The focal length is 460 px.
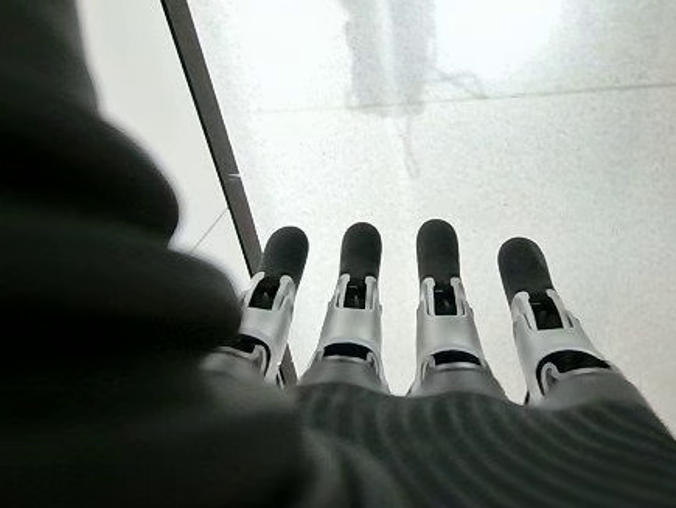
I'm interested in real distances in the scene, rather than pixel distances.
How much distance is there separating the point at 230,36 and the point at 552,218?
48.4cm

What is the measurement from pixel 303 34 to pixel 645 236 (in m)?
0.514

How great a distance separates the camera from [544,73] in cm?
52.4

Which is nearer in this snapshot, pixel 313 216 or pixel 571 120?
pixel 571 120

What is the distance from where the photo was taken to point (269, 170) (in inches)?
26.58

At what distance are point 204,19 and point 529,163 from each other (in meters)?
0.449

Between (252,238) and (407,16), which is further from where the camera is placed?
(252,238)

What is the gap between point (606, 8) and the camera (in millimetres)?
472

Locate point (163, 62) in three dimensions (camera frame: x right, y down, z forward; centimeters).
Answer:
(-18.5, -20.4, 49.5)

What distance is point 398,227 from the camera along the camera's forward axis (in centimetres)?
68.6

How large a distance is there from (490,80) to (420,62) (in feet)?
0.285

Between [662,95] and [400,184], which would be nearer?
[662,95]

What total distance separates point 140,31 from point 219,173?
0.669 feet

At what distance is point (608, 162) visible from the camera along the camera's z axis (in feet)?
1.827

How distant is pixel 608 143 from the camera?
1.789ft

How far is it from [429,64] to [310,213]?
0.903 feet

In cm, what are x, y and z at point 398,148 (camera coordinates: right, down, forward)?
(8.2, -14.3, 61.7)

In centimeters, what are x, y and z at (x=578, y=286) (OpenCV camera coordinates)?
(35.3, 4.8, 66.2)

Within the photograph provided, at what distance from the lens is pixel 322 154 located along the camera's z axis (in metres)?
0.645

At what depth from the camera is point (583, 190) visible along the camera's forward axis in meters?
0.585

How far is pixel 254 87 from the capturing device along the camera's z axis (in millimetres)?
609
